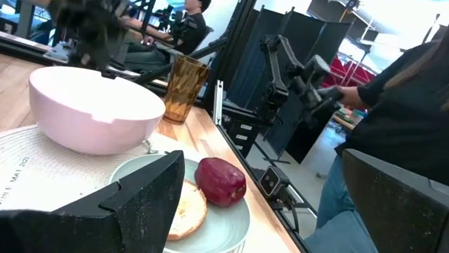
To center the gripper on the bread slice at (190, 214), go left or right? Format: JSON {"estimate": "left"}
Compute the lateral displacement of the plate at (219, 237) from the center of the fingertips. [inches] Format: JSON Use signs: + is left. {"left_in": 1.5}
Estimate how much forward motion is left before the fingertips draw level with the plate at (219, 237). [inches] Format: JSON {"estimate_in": 5.9}
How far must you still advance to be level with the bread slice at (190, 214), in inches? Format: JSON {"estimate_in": 5.8}
